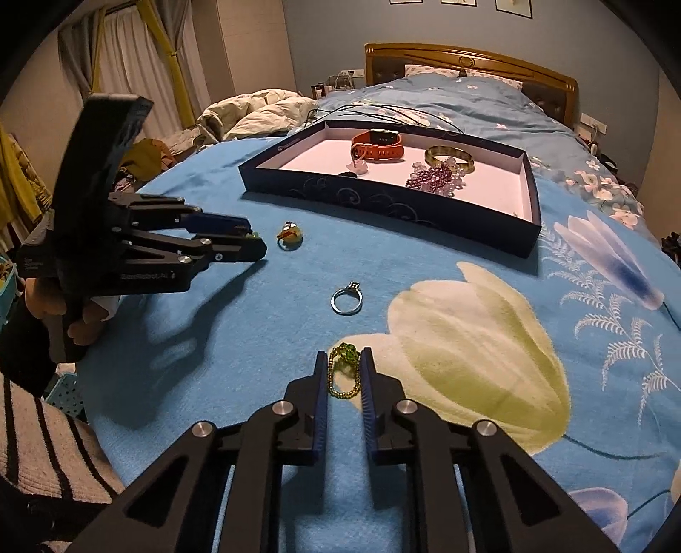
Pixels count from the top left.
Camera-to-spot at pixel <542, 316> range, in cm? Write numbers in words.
thirteen centimetres
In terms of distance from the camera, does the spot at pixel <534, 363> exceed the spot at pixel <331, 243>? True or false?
false
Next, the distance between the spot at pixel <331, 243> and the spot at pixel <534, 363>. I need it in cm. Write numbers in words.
sixteen centimetres
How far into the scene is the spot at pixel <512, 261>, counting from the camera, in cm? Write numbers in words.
sixteen centimetres
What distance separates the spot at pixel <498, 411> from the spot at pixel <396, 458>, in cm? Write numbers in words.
seven centimetres
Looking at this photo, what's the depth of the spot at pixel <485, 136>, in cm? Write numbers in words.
sixty-nine centimetres
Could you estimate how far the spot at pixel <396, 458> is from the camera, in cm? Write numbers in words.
seven centimetres
